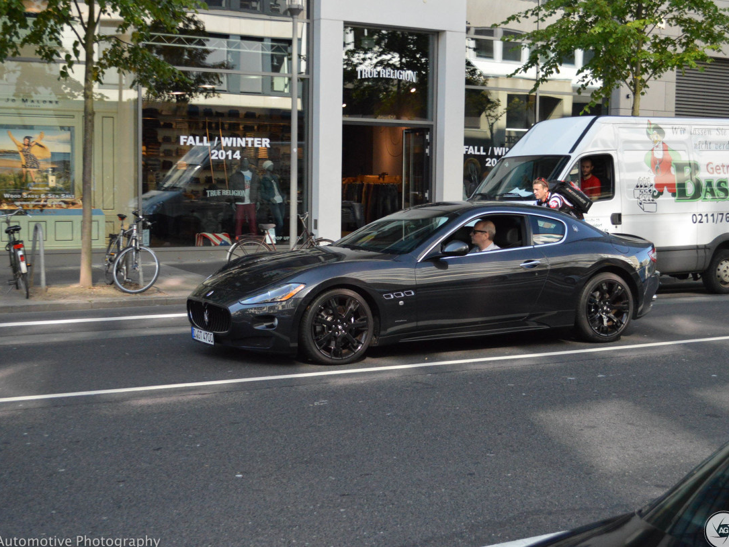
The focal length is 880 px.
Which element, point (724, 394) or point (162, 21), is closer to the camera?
point (724, 394)

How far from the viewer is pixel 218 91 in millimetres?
17701

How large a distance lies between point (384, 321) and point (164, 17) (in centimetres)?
698

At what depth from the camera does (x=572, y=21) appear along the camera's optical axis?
17.1m

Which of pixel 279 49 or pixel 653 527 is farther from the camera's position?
pixel 279 49

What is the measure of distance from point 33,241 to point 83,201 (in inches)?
40.9

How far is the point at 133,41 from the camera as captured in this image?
1325cm

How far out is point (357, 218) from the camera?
1968cm

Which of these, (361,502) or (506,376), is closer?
(361,502)

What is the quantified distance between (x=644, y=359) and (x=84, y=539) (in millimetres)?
5892

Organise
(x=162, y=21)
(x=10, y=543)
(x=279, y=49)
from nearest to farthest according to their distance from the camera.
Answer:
(x=10, y=543) < (x=162, y=21) < (x=279, y=49)

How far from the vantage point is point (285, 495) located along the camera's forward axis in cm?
457

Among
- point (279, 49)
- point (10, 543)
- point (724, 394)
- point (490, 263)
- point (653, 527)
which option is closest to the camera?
point (653, 527)

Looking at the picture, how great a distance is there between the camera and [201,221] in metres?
17.9

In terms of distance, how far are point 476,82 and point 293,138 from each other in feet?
21.9

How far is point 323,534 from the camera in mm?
4075

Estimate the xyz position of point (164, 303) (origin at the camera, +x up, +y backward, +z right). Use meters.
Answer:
(-0.43, -12.57, -2.86)

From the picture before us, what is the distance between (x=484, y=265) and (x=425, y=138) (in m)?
12.1

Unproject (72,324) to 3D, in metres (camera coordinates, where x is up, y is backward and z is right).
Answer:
(-0.60, -10.49, -3.48)

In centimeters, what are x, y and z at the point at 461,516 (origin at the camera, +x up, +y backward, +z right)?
(-119, -431, 48)

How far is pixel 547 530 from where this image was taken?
4.14 metres

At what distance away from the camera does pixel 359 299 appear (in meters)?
7.91

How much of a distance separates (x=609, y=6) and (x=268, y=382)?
12214 millimetres
